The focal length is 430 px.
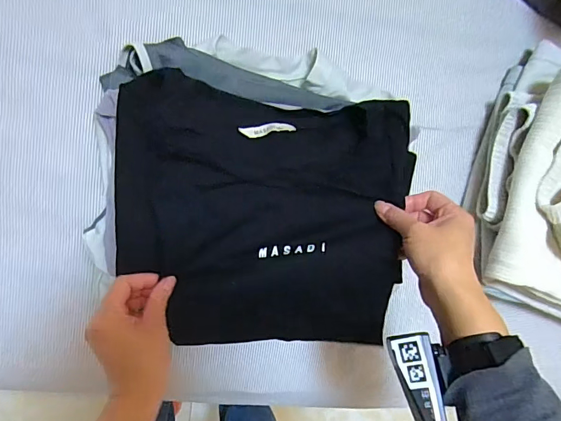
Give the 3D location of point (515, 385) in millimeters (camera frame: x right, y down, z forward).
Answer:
(163, 121, 301)

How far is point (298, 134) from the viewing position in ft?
1.369

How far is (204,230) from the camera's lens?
411 millimetres

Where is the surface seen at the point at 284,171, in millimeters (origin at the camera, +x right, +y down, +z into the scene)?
(3, -37, 413)

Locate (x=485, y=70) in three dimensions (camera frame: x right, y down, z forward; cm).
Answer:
(26.3, -18.0, 55.9)

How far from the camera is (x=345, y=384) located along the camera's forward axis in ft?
1.817

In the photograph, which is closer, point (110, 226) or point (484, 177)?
point (110, 226)

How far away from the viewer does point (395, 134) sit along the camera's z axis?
1.386ft

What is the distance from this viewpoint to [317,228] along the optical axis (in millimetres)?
425

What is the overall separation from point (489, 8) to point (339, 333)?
43.7cm

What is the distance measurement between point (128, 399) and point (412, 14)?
0.514 meters

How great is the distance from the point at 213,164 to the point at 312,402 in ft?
1.176

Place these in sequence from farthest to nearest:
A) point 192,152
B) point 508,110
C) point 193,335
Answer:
point 508,110 → point 193,335 → point 192,152

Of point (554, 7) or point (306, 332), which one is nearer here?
point (306, 332)

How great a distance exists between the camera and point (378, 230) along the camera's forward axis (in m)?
0.425

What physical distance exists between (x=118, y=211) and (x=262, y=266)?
153mm

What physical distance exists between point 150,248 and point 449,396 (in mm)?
289

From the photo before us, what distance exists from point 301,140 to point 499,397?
0.265 m

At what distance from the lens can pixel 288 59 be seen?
0.485 metres

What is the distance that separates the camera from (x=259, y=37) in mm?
477

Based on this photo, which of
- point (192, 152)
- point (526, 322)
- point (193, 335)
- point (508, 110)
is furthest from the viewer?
point (526, 322)

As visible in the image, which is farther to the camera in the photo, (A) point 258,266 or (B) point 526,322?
(B) point 526,322

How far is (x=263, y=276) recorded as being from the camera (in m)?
0.436
